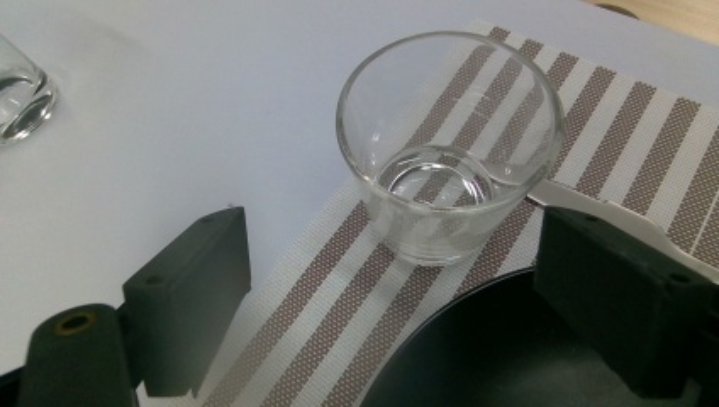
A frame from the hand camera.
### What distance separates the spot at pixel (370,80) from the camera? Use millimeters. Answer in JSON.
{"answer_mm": 137}

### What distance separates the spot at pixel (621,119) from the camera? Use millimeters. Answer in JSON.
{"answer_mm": 207}

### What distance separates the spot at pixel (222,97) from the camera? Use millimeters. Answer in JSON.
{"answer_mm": 248}

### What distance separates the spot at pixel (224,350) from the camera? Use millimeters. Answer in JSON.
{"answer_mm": 182}

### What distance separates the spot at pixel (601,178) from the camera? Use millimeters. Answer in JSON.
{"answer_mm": 194}

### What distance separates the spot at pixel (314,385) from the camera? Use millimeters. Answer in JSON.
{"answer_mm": 171}

